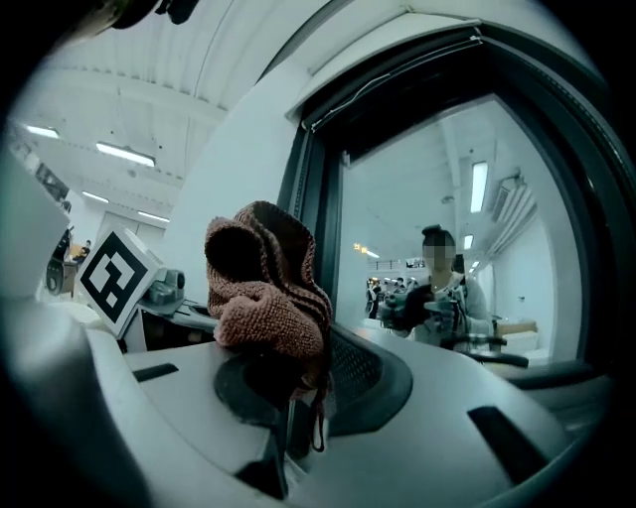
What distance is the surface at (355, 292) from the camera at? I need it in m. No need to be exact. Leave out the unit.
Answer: 0.59
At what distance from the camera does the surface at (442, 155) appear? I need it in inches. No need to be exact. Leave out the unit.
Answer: 54
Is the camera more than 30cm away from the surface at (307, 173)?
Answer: Yep.
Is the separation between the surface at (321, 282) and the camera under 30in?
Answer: Yep.
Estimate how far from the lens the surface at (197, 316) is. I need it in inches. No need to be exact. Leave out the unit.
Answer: 5
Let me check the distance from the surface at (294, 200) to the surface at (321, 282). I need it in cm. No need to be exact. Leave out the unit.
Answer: 25
